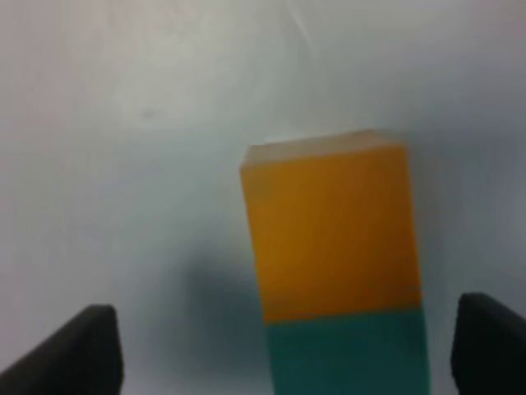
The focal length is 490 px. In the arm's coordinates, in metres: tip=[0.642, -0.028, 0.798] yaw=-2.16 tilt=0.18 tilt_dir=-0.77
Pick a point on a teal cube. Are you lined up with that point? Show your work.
Teal cube: at (349, 358)
Where the gripper would land: (280, 327)
Gap right in the image ≈ 0.015 m
Gap up in the image ≈ -0.004 m
Image right, in the arm's axes = (cos(yaw), sin(yaw)) = (cos(-2.16), sin(-2.16)) = (-0.556, -0.831)
Image up, in the arm's axes = (-sin(yaw), cos(yaw)) = (0.831, -0.556)
Move = gap right * image right + gap up * image up = 0.015 * (-0.556, -0.831) + (-0.004) * (0.831, -0.556) = (-0.012, -0.010) m
New position = tip + move = (0.642, -0.028) + (-0.012, -0.010) = (0.630, -0.038) m
Length of the move = sqrt((-0.012)^2 + (-0.010)^2) = 0.016 m
Lined up (within 0.02 m)? 0.016 < 0.02, so yes
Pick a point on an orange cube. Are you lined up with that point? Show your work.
Orange cube: at (333, 230)
Where the gripper would land: (280, 327)
Gap right in the image ≈ 0.012 m
Gap up in the image ≈ 0.026 m
Image right, in the arm's axes = (cos(yaw), sin(yaw)) = (cos(-2.16), sin(-2.16)) = (-0.556, -0.831)
Image up, in the arm's axes = (-sin(yaw), cos(yaw)) = (0.831, -0.556)
Move = gap right * image right + gap up * image up = 0.012 * (-0.556, -0.831) + 0.026 * (0.831, -0.556) = (0.015, -0.024) m
New position = tip + move = (0.642, -0.028) + (0.015, -0.024) = (0.657, -0.052) m
Length of the move = sqrt(0.015^2 + (-0.024)^2) = 0.028 m
Lined up (within 0.02 m)? 0.028 >= 0.02, so no
